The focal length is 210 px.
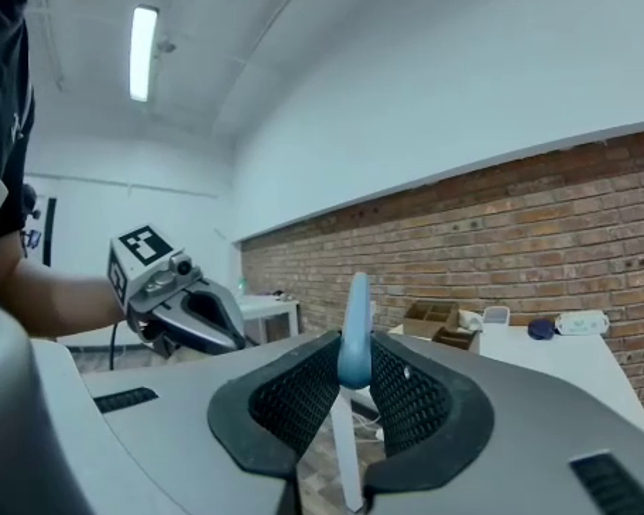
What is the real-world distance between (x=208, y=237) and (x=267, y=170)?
1.636 metres

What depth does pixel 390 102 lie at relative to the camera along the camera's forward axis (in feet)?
2.940

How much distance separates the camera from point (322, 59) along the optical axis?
4.342 feet

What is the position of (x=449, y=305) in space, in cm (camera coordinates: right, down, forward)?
(50.8, 20.7, 77.0)

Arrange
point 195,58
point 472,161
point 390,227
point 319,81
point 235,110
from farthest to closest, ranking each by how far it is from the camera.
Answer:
point 235,110 → point 195,58 → point 319,81 → point 390,227 → point 472,161

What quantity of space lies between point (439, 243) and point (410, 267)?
200 mm

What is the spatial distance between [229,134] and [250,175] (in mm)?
1271

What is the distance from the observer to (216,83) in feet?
6.635

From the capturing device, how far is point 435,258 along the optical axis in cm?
91.8

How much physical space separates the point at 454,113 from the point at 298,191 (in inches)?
47.27

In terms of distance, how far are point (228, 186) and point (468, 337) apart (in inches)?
141.03

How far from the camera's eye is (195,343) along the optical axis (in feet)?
0.693

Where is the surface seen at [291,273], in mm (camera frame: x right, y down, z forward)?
(-280, 145, 1980)

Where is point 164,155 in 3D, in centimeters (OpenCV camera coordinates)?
(-241.8, -143.3, 265.2)

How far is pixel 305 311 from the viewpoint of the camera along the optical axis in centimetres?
181.3

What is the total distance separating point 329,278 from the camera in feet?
5.077

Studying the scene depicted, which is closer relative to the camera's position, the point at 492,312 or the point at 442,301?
the point at 492,312

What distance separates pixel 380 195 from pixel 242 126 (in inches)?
113.95

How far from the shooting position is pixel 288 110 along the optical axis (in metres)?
1.743

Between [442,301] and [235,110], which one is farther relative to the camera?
[235,110]

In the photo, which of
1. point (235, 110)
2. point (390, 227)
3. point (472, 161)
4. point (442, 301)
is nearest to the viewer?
point (472, 161)

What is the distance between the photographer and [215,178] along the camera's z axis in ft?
10.142

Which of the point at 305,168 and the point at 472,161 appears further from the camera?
the point at 305,168
